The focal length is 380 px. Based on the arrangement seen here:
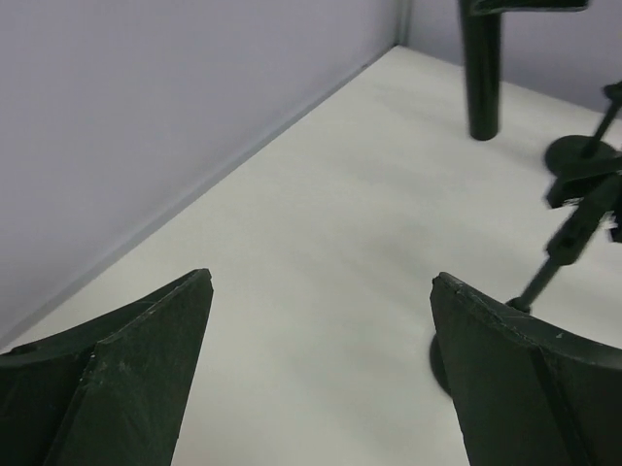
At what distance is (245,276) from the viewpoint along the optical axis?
54.7cm

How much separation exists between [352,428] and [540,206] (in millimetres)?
431

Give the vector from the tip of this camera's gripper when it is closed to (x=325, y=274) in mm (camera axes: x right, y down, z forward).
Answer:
(12, 38, 389)

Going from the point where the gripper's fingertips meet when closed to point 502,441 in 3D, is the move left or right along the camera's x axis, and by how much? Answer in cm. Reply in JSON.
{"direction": "right", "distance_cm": 4.4}

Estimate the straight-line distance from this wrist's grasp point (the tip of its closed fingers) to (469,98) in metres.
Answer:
0.312

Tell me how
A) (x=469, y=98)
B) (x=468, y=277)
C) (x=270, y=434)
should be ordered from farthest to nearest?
(x=468, y=277) → (x=270, y=434) → (x=469, y=98)

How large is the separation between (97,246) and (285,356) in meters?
0.349

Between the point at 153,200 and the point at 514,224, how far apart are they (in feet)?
1.865

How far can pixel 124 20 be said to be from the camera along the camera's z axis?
18.20 inches

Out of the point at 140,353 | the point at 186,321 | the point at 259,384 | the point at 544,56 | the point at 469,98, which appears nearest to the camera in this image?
the point at 140,353

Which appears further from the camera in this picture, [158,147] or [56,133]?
[158,147]

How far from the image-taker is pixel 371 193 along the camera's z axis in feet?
2.035

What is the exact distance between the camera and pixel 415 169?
0.646m

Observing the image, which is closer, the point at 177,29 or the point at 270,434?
the point at 270,434

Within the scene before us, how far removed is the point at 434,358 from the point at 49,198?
533 millimetres

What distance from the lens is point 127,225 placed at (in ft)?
2.003

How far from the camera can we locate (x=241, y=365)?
0.469 m

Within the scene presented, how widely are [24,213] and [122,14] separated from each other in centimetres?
27.9

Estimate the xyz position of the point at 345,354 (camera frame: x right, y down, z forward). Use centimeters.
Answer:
(3.6, 15.0, 46.7)

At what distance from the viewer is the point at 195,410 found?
0.442m

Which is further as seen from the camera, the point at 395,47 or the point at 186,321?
the point at 395,47

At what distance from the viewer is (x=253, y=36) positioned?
61.6cm

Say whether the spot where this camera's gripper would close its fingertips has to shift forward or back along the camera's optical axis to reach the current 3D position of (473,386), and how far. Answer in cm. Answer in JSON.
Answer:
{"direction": "back", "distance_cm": 4.3}

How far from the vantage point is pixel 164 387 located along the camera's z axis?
108 mm

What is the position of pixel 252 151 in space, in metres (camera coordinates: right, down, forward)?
(-0.121, -0.155, 0.722)

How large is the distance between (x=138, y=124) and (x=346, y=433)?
1.608ft

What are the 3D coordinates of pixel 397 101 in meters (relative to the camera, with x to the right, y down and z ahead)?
(0.164, -0.267, 0.764)
